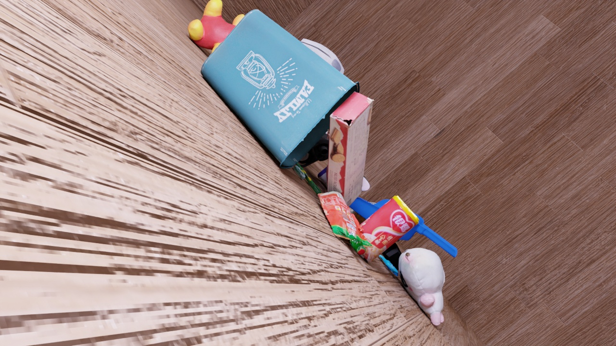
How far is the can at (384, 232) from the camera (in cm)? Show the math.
Endpoints: (357, 252), (410, 209)
True span ≈ 12.8 cm
Apparent span = √((410 − 357)² + (252 − 209)²) = 68 px
Focal length ≈ 440 px
Depth = focal length × true span / apparent span = 440 × 12.8 / 68 = 82.8 cm
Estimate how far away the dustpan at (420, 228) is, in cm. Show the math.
Endpoints: (355, 199), (456, 253)
True span ≈ 27.8 cm
Apparent span = √((456 − 355)² + (253 − 199)²) = 115 px
Depth = focal length × true span / apparent span = 440 × 27.8 / 115 = 106.4 cm
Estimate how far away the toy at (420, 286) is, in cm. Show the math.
Endpoints: (433, 251), (433, 324)
True span ≈ 16.9 cm
Apparent span = 324 − 251 = 73 px
Depth = focal length × true span / apparent span = 440 × 16.9 / 73 = 101.9 cm
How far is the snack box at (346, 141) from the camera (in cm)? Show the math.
Endpoints: (360, 93), (346, 203)
True span ≈ 20.6 cm
Apparent span = √((360 − 346)² + (203 − 93)²) = 111 px
Depth = focal length × true span / apparent span = 440 × 20.6 / 111 = 81.7 cm
